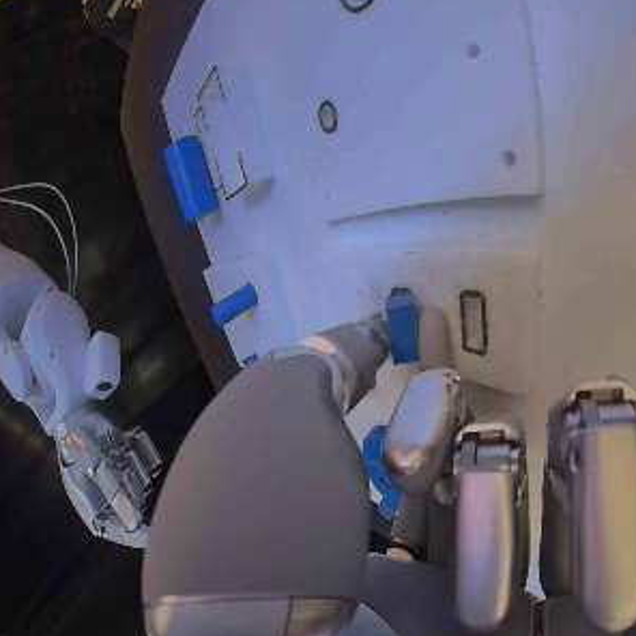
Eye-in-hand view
Input: What is the distance between the camera and the spot at <254, 267>? Reply in plain English.
Output: Approximately 9 inches.
Input: So how far away from us is the large blue cylinder near <185, 175> in this picture? Reply in plain English.
Output: I'd say 9 inches.
Input: The spot at <606, 267> is it farther from camera than the spot at <439, 329>? Write 1 for yes and 0 for no.
Output: 0
